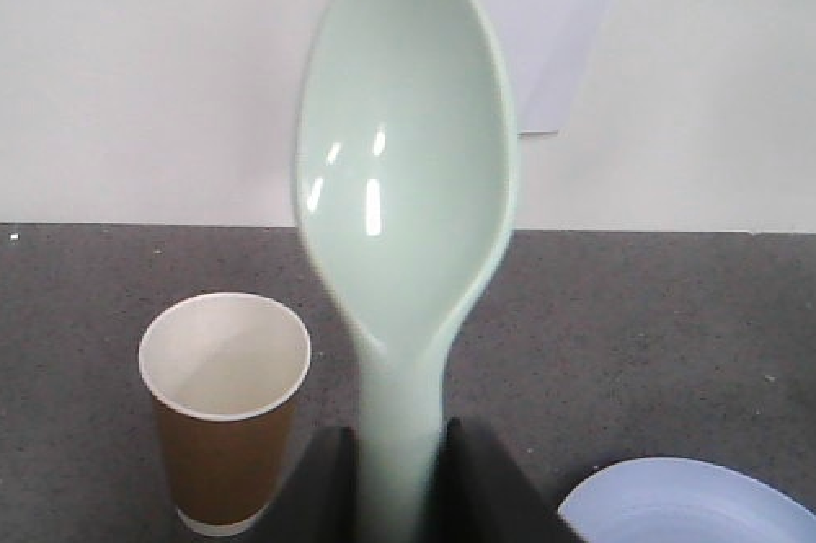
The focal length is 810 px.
Between the cup and the image centre, which has the larger pixel x-coordinate, the object or the centre? The centre
Sliding the cup straight sideways out of the frame, which way is the longer trip, right or left? Right
